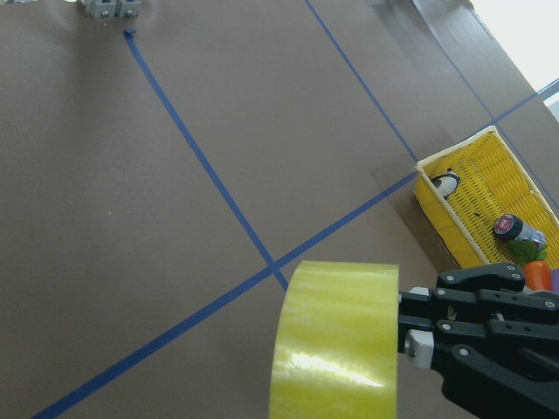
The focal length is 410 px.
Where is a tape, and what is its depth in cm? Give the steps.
Position in the image: (336, 340)
Edge pixels: (276, 340), (397, 342)
Apparent span = √((397 - 276)² + (342 - 340)²) = 121 px
Physical span ≈ 5.2 cm
Distance from the camera = focal length × physical span / apparent span = 410 × 5.2 / 121 = 17.6 cm
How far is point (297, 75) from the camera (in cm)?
65.8
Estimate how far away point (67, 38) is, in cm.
46.6
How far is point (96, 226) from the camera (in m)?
0.394
